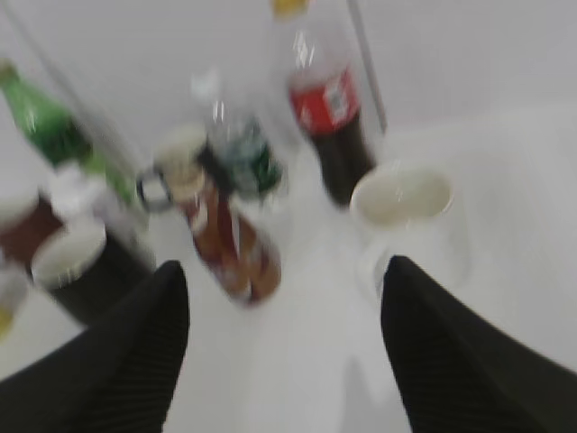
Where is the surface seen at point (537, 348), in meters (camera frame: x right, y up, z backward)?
(0.141, -0.085, -0.254)

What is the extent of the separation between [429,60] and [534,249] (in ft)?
0.634

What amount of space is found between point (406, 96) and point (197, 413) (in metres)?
0.324

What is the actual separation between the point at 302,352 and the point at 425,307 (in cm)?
22.0

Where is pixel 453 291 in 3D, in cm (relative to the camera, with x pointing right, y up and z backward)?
(10.7, -6.1, -29.4)

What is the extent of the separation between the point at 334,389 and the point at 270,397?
41mm

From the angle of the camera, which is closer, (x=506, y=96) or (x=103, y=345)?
(x=103, y=345)

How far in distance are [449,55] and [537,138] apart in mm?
104

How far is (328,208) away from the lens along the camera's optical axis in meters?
0.382

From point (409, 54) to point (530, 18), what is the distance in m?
0.098

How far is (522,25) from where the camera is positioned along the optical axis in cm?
37.0

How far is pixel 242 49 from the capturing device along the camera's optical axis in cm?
44.4

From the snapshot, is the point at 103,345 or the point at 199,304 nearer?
the point at 103,345

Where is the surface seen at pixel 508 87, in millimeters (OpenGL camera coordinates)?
(199, 103, -406)

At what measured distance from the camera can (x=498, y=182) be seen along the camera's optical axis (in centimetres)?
34.6

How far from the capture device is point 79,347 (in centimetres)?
7.7

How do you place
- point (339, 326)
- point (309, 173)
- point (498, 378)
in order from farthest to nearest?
point (309, 173) → point (339, 326) → point (498, 378)

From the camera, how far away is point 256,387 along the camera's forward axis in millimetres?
288

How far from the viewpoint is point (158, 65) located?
46.9 cm

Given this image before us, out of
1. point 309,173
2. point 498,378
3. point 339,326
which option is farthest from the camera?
point 309,173

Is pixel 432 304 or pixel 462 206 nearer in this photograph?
pixel 432 304

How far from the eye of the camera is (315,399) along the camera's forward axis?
0.272m

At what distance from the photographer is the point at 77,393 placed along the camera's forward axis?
0.211ft
